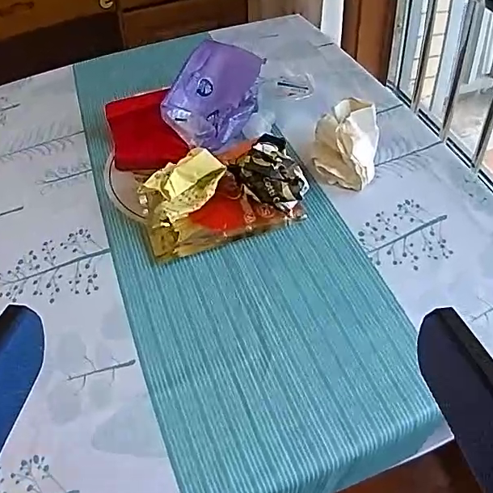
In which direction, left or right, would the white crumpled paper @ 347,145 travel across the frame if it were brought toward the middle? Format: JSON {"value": "left"}
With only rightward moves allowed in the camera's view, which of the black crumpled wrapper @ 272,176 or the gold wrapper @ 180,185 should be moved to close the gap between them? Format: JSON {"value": "the gold wrapper"}
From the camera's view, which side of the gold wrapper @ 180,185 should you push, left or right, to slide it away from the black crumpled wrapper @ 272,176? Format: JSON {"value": "right"}
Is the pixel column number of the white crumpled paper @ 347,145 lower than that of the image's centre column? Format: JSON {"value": "no"}
